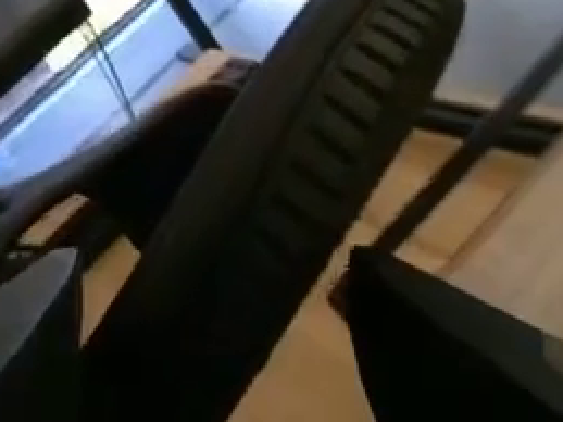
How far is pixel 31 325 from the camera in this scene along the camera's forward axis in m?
0.074

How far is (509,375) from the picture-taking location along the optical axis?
7.2 cm

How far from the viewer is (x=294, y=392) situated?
0.464 metres

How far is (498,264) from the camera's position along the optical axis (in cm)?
27.1

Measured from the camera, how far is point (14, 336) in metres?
0.071

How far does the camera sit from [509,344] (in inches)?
3.11
